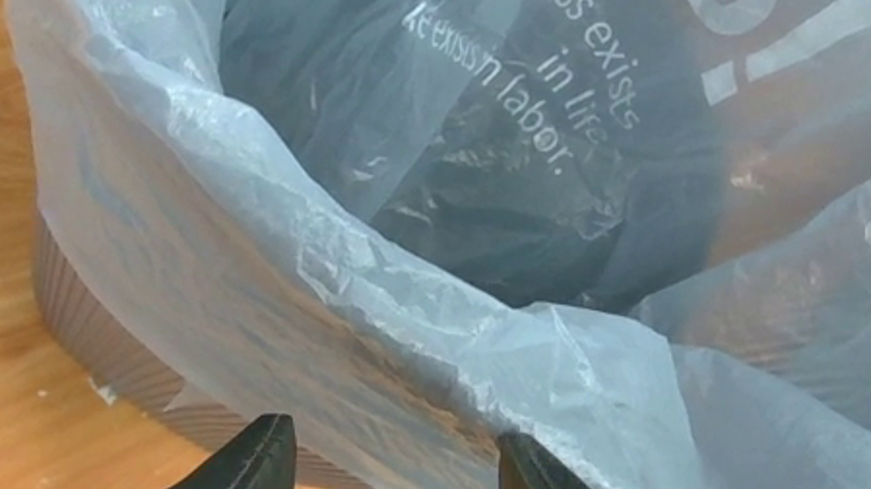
Looking at this frame, how far are the fingertips from the bag at (495, 156)? Give it in cm. A rough figure will do. Digits only. -> 16
